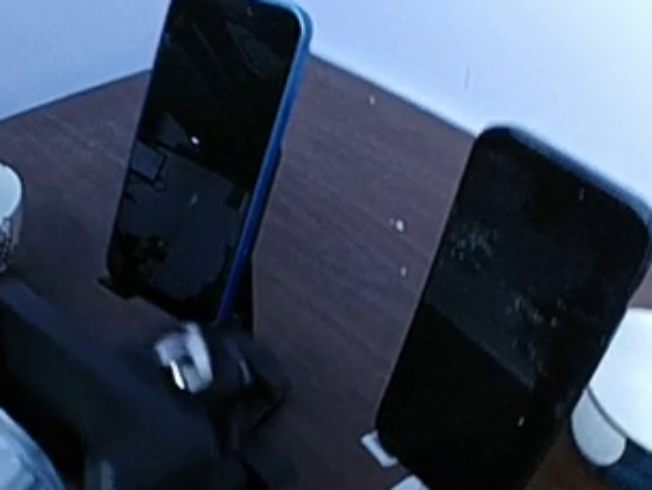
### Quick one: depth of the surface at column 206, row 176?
Close to 30.6 cm.

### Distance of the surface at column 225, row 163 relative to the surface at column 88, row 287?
They're about 21.9 cm apart.

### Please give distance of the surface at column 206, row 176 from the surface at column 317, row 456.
They're about 16.9 cm apart.

